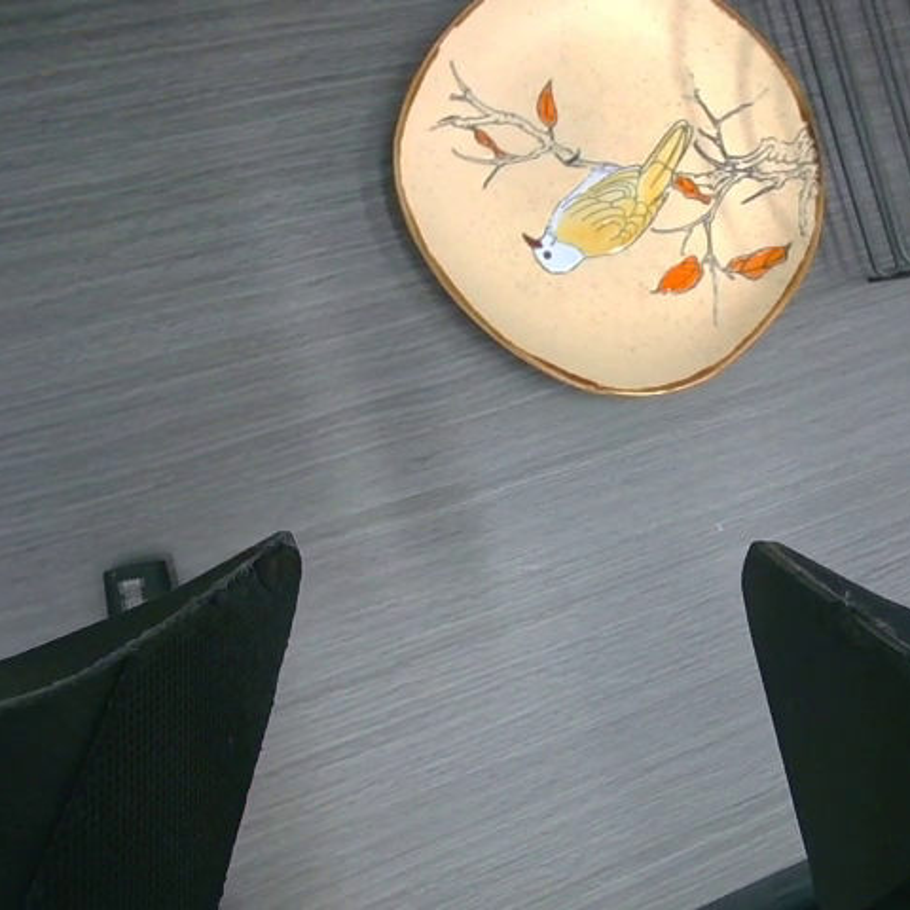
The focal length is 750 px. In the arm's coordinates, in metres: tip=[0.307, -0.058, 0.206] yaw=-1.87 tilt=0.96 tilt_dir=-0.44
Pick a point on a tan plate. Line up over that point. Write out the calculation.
Tan plate: pixel (607, 160)
Where the gripper would land: (447, 527)
Gap right in the image: about 0.072 m
Gap up in the image: about 0.171 m
Image right, in the arm's axes = (cos(yaw), sin(yaw)) = (cos(-1.87), sin(-1.87)) = (-0.295, -0.956)
Image up, in the arm's axes = (-sin(yaw), cos(yaw)) = (0.956, -0.295)
Move = gap right * image right + gap up * image up = 0.072 * (-0.295, -0.956) + 0.171 * (0.956, -0.295) = (0.142, -0.119) m
New position = tip + move = (0.307, -0.058) + (0.142, -0.119) = (0.449, -0.177) m
Length of the move = sqrt(0.142^2 + (-0.119)^2) = 0.185 m
Lined up already (within 0.02 m)? 0.185 >= 0.02, so no
